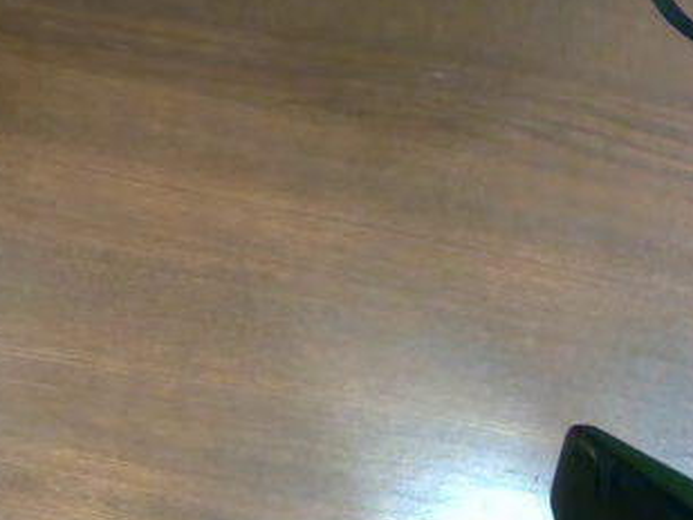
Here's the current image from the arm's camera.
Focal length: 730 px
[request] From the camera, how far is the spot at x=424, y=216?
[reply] ~44.4 cm
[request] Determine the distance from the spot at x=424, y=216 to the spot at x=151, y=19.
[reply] ~19.6 cm
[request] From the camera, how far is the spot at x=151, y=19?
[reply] ~39.5 cm
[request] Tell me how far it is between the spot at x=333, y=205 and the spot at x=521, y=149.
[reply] ~11.7 cm
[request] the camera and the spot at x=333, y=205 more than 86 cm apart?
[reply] No
